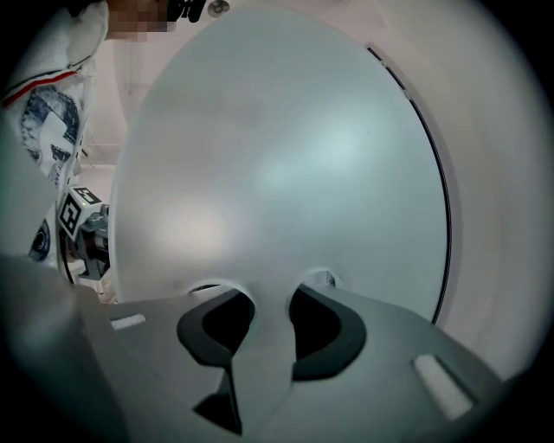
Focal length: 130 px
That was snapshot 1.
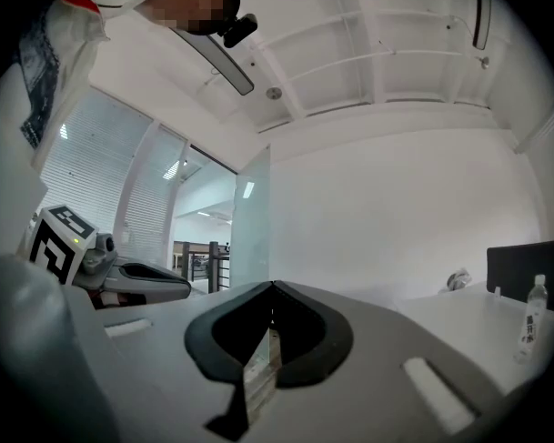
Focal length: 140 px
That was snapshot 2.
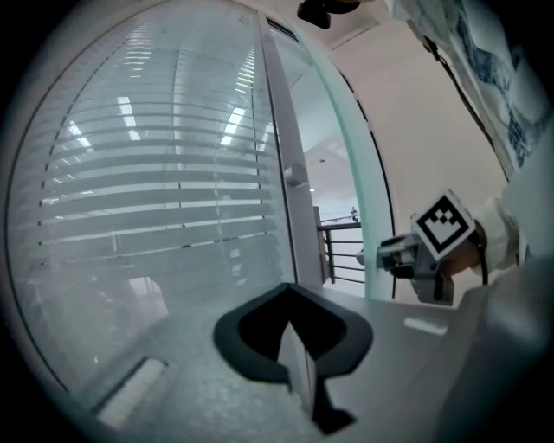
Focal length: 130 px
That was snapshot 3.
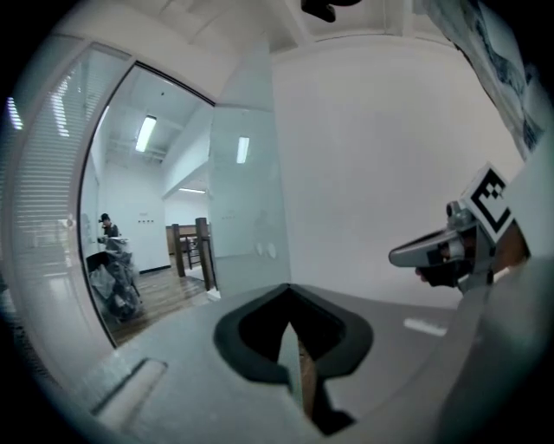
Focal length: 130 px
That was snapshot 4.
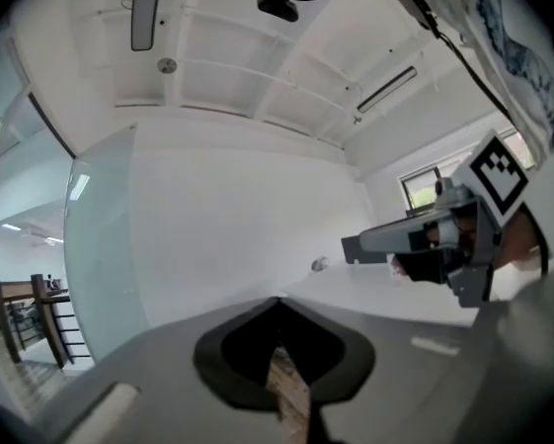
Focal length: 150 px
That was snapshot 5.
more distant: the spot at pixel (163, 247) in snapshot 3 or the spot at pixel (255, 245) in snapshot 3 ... The spot at pixel (255, 245) in snapshot 3
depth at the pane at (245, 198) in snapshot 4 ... 43 cm
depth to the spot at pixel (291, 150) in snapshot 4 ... 29 cm
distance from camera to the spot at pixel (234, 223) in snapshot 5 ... 155 cm
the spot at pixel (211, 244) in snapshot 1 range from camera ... 9 cm
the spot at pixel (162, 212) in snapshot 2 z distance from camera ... 101 cm
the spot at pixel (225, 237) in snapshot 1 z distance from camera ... 9 cm
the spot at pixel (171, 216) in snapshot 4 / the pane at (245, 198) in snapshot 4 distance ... 409 cm
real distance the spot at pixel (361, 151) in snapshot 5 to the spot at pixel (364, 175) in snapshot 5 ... 60 cm
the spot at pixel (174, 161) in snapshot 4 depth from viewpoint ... 223 cm
